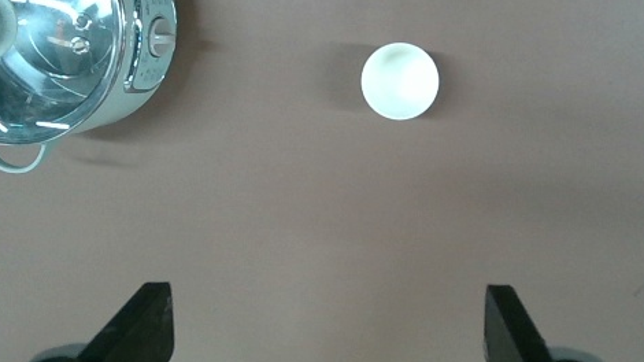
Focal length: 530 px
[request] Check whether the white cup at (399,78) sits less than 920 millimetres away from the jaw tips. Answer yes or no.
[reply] yes
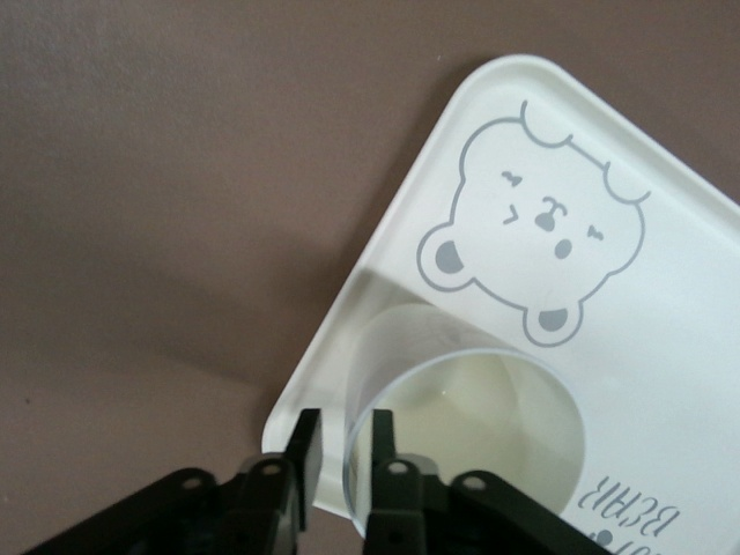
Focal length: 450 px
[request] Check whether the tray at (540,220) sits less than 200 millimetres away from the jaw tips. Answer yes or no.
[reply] yes
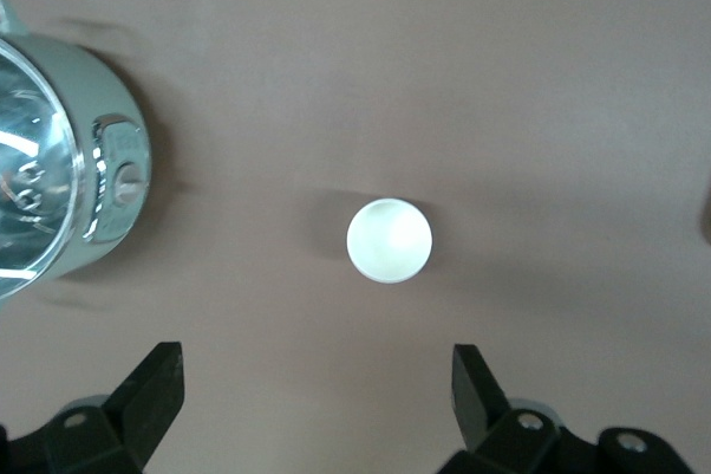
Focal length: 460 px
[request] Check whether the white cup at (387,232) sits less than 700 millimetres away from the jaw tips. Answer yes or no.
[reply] yes
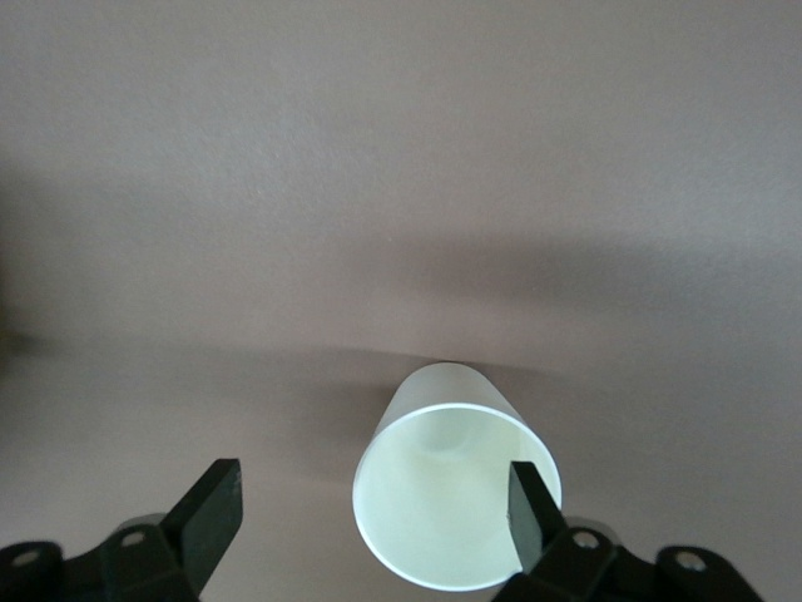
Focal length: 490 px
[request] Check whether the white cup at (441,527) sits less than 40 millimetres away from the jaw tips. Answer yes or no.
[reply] no
